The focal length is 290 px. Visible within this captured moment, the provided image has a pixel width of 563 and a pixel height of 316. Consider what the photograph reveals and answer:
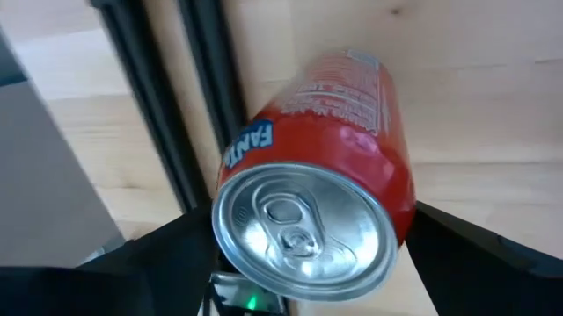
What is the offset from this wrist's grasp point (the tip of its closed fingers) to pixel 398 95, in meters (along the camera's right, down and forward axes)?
(0.060, -0.059, 0.064)

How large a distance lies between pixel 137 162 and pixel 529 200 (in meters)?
0.310

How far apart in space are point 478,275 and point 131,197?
307 mm

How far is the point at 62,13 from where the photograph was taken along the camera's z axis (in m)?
0.204

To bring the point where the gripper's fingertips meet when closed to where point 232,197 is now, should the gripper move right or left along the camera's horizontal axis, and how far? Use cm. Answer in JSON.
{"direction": "left", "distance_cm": 2.5}

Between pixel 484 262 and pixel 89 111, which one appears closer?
pixel 484 262

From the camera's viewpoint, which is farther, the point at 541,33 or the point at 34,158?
the point at 34,158

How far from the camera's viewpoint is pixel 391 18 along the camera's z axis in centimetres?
15.5

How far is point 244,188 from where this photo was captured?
8.2cm

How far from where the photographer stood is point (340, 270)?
3.55 inches

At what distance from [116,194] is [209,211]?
0.850 ft

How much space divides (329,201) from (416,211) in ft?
0.118

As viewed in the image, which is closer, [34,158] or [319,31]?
[319,31]

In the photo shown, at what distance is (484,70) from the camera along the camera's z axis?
156 mm

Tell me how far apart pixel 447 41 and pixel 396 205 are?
4.79 inches

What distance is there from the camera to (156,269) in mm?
62

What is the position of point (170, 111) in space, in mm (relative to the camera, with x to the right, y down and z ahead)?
(-86, -37, 213)

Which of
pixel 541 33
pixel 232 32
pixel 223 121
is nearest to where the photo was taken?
pixel 541 33

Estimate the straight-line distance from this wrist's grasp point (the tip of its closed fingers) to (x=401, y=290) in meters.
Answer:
0.208

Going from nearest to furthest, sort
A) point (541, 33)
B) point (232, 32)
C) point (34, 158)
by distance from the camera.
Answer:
point (541, 33)
point (232, 32)
point (34, 158)

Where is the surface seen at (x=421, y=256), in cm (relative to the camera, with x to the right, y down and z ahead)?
(4.5, 3.1, 9.2)

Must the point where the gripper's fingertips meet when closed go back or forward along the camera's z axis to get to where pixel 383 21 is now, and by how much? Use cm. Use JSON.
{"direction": "forward", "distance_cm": 4.7}

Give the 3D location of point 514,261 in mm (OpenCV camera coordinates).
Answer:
(50, 22, 61)

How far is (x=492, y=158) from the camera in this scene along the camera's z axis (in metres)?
0.179

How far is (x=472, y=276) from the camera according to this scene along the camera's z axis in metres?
0.070

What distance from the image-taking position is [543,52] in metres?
0.144
